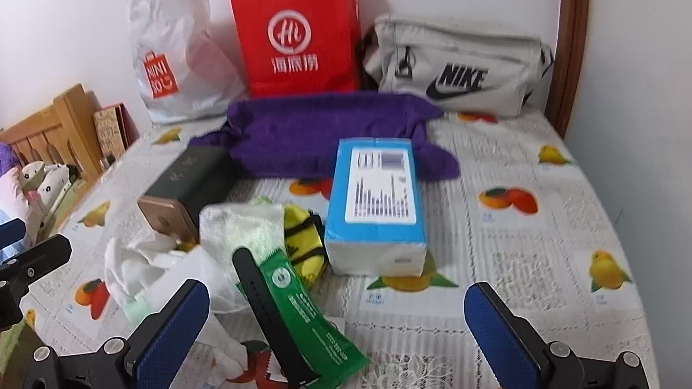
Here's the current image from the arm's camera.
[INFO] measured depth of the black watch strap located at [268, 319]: 23 cm.
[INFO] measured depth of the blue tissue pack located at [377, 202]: 28 cm.
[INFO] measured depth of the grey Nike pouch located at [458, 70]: 47 cm.
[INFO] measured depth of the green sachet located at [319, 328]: 23 cm.
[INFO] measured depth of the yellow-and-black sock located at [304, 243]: 29 cm.
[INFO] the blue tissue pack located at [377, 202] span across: 9 cm.
